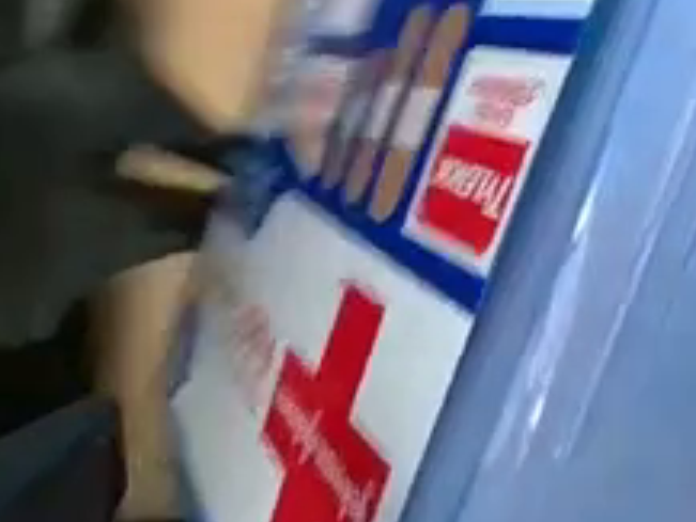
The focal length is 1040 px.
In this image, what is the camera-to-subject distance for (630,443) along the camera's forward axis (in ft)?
0.32

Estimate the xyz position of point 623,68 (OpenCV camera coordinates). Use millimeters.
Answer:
(24, -17, 92)

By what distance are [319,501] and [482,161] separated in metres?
0.04

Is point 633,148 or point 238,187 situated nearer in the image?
point 633,148

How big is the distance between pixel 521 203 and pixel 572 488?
0.089ft

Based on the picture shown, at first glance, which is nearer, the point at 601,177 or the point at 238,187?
the point at 601,177

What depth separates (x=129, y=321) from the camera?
11.14 inches

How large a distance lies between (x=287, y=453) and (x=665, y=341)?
53 millimetres

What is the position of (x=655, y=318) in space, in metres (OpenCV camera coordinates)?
(0.028, 0.005, 0.094)

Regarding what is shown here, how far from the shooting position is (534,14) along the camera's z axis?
10.7cm

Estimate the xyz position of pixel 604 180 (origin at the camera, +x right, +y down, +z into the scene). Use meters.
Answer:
(0.023, -0.007, 0.092)

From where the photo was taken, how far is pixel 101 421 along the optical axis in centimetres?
10.1

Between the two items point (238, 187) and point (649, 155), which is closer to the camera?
point (649, 155)

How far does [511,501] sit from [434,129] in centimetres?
4.4

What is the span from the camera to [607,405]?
9.6cm

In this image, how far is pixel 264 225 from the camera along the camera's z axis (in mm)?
160

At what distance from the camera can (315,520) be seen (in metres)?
0.12

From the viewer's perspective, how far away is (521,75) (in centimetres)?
10.5

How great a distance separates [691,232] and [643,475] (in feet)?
0.08

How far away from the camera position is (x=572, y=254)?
93 millimetres

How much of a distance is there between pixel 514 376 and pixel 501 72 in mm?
33
